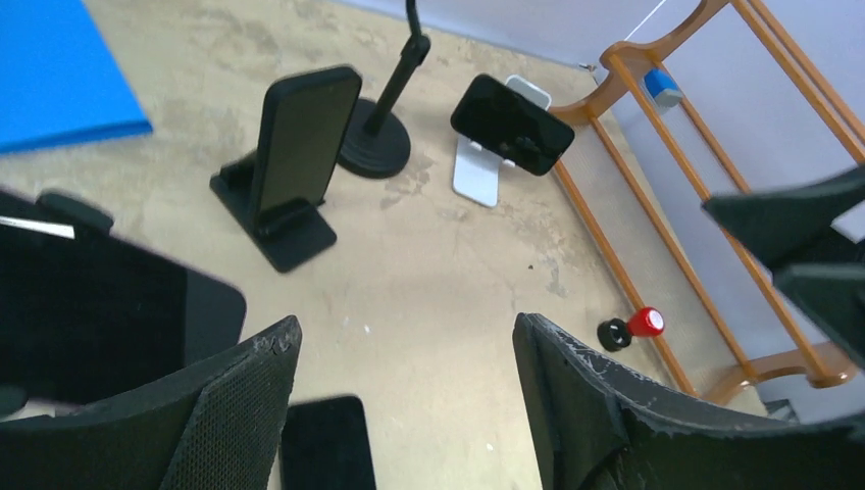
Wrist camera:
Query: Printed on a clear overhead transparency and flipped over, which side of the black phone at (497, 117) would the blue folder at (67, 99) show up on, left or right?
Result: Right.
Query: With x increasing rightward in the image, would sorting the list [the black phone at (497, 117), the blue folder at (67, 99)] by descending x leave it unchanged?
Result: Yes.
